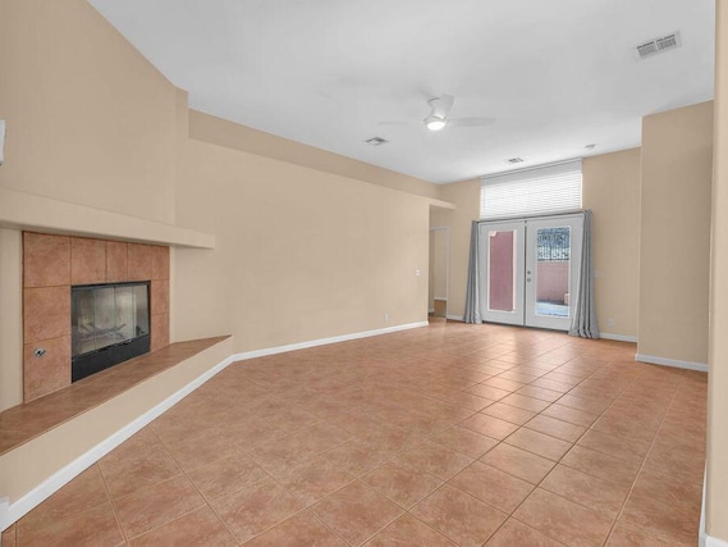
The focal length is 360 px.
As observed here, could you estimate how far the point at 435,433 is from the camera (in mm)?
2695

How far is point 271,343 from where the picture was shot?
195 inches

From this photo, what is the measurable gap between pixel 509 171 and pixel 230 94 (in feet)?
18.5

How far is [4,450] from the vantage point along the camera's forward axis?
5.51 feet

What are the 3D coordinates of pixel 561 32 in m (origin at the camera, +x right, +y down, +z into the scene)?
(1.66, -2.03, 3.10)

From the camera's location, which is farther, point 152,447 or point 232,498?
point 152,447

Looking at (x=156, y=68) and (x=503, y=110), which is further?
(x=503, y=110)

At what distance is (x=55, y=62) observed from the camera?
94.9 inches

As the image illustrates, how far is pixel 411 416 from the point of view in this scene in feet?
9.80

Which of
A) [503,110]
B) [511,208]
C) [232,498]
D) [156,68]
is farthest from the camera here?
[511,208]

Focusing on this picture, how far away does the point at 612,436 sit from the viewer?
2740mm

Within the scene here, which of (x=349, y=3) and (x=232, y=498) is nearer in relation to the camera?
(x=232, y=498)

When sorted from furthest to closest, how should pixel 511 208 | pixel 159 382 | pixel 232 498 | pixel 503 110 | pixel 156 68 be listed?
pixel 511 208 > pixel 503 110 > pixel 156 68 > pixel 159 382 > pixel 232 498

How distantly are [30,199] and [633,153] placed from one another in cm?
784

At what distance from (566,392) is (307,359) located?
117 inches

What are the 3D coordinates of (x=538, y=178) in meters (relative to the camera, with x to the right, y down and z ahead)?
(3.42, -1.87, 7.24)

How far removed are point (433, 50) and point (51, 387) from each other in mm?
4112

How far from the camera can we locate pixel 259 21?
2904 mm

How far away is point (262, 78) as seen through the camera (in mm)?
3795

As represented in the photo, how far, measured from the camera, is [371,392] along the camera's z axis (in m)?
3.55

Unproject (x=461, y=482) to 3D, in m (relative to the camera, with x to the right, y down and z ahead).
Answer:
(0.56, 1.21, 2.10)

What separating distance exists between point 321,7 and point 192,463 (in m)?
3.40

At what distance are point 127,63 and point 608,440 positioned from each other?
501cm
